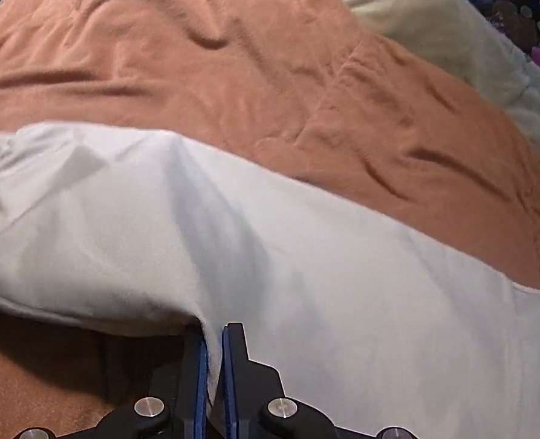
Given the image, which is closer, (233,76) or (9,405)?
(9,405)

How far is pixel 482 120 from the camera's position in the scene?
53.6 centimetres

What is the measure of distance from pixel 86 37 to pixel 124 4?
58 mm

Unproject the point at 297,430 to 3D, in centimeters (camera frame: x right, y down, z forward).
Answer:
(0.7, 4.2, 6.7)

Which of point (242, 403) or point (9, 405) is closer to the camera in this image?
point (242, 403)

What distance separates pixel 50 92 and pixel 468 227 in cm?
45.1

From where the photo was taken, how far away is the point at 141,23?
32.4 cm

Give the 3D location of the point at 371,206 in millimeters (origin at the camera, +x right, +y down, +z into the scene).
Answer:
(94, -12, 334)

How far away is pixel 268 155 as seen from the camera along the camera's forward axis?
0.327m

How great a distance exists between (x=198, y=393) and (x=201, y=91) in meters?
0.312

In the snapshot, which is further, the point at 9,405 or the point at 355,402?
the point at 355,402

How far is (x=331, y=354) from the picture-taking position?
20.8 cm

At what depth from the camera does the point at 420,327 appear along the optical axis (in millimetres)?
254

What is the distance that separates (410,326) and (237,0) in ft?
1.216

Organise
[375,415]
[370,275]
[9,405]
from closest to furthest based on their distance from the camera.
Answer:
[9,405] → [375,415] → [370,275]

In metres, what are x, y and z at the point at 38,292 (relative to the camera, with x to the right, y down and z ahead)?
(-0.085, 0.027, 0.117)

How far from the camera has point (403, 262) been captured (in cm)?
28.8

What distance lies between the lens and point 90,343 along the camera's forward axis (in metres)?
0.160

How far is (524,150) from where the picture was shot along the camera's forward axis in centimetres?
52.9

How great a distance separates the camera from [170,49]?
1.113ft

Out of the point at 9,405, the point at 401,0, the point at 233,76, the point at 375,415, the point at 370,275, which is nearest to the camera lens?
the point at 9,405

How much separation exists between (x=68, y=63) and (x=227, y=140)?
16.6 cm

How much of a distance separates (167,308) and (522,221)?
1.809 ft
